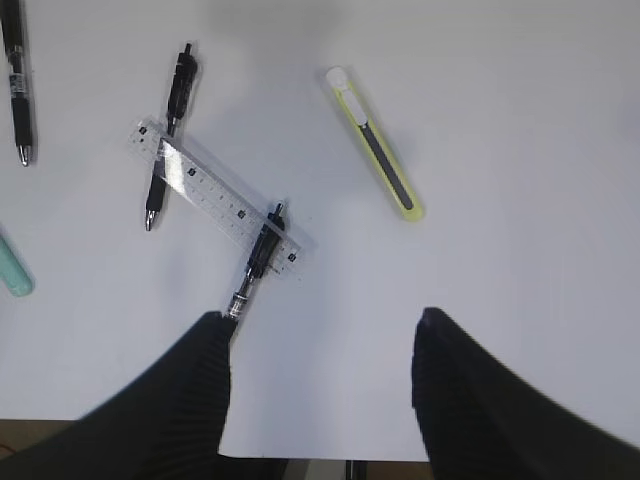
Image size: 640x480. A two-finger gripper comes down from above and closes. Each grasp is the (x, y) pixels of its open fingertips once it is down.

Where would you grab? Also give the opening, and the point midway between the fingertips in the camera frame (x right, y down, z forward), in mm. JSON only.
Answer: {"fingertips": [[353, 157], [395, 133]], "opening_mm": 36, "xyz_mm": [39, -56, 365]}

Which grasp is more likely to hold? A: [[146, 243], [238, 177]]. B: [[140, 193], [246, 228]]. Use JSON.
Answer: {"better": "A", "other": "finger_hits_object"}

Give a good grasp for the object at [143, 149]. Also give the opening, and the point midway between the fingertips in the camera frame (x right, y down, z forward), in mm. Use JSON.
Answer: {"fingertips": [[189, 214], [231, 171]], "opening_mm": 46, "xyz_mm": [-85, -22, 376]}

